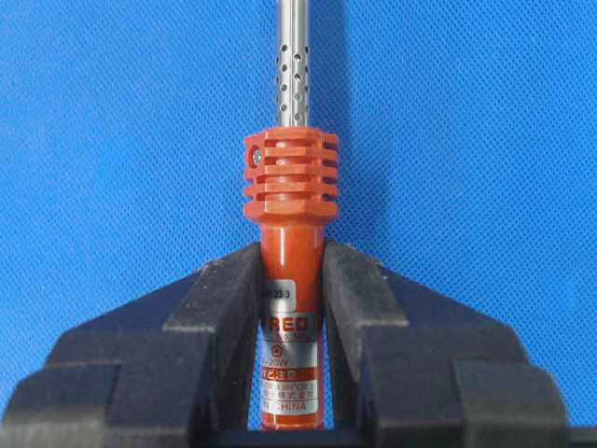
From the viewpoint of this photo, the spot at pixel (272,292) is 15.0 cm away.
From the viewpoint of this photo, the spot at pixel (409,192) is 16.5 cm away.
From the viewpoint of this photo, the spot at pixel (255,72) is 16.6 cm away.
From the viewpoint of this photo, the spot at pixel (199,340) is 8.3 cm away.
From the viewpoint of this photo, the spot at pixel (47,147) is 16.7 cm away.
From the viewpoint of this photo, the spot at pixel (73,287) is 16.7 cm away.
